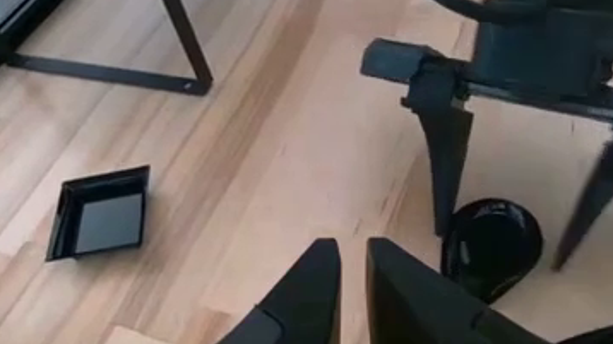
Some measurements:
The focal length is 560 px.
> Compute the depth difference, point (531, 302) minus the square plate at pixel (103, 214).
-8.1 centimeters.
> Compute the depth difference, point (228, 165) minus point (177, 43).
-9.5 centimeters.
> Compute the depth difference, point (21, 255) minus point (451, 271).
6.1 centimeters.
